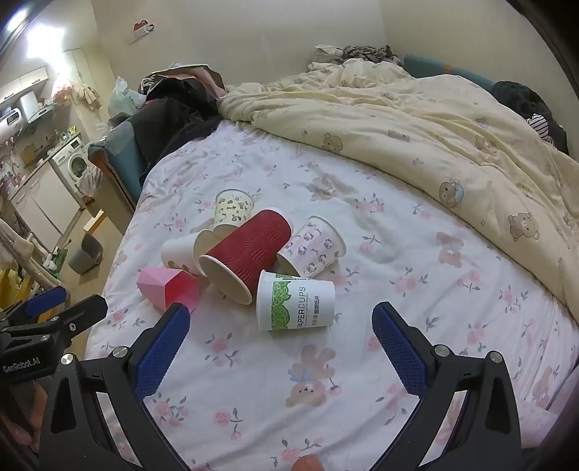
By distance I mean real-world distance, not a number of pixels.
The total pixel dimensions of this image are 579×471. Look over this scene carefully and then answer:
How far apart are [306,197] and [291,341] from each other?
27.3 centimetres

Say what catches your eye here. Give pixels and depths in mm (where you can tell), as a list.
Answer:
- red ribbed paper cup (246, 254): 265 mm
- pink faceted cup (168, 284): 255 mm
- green band (280, 306)
- cream bear-print duvet (416, 120): 435 mm

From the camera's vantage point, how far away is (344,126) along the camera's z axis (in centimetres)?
44.5

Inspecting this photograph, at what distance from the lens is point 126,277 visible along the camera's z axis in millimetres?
335

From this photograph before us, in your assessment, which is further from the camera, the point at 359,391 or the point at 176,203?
the point at 176,203

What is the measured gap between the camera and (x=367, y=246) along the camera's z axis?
319mm

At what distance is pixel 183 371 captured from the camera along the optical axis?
23.3cm

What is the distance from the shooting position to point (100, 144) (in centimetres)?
40.2

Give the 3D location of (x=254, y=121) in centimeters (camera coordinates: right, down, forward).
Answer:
(-8.8, -41.1, 68.3)

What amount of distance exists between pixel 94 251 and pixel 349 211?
1.594 meters

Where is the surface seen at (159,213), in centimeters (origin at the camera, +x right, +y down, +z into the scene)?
(-27.8, -6.5, 45.7)

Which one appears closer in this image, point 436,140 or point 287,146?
point 436,140

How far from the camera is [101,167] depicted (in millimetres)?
442

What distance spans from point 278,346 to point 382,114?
0.578 m

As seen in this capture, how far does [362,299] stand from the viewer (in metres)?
0.267

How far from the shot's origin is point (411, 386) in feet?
0.196

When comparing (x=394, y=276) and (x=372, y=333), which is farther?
(x=394, y=276)

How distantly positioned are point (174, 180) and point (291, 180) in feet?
1.063
